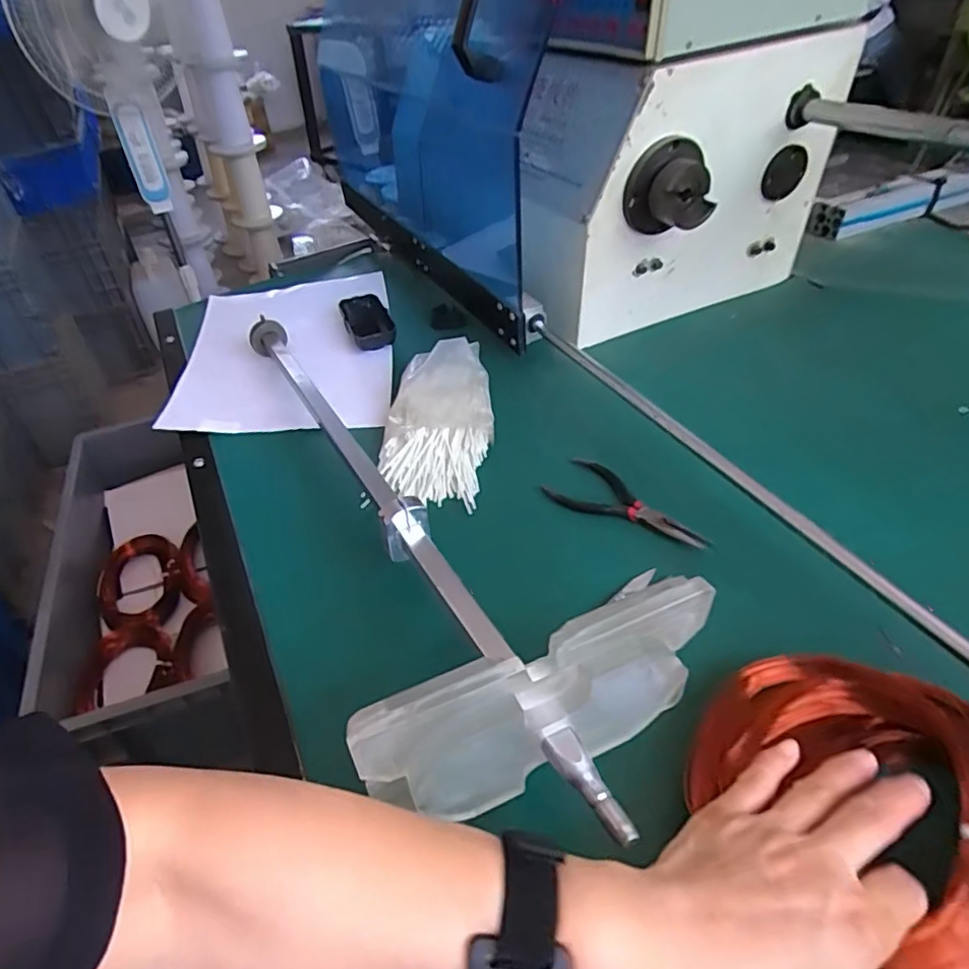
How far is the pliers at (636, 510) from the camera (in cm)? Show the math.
Opposite edges: (541, 491), (710, 543)
Physical size parallel to the image plane ≈ 14.4 cm
Apparent size = sqrt((710 - 541)^2 + (543 - 491)^2) = 177 px
Focal length ≈ 610 px
Distance = focal length * physical size / apparent size = 610 * 14.4 / 177 = 49.6 cm
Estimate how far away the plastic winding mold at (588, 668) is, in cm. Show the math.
Opposite edges: (353, 765), (715, 592)
Physical size parallel to the image plane ≈ 20.4 cm
Apparent size = sqrt((715 - 353)^2 + (765 - 592)^2) = 401 px
Distance = focal length * physical size / apparent size = 610 * 20.4 / 401 = 31.0 cm
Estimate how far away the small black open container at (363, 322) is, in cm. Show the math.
Opposite edges: (359, 295), (378, 349)
Physical size parallel to the image plane ≈ 7.2 cm
Apparent size = sqrt((378 - 359)^2 + (349 - 295)^2) = 57 px
Distance = focal length * physical size / apparent size = 610 * 7.2 / 57 = 77.1 cm
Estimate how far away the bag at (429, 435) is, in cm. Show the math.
Opposite edges: (464, 337), (419, 501)
Physical size parallel to the image plane ≈ 16.4 cm
Apparent size = sqrt((464 - 419)^2 + (501 - 337)^2) = 170 px
Distance = focal length * physical size / apparent size = 610 * 16.4 / 170 = 58.8 cm
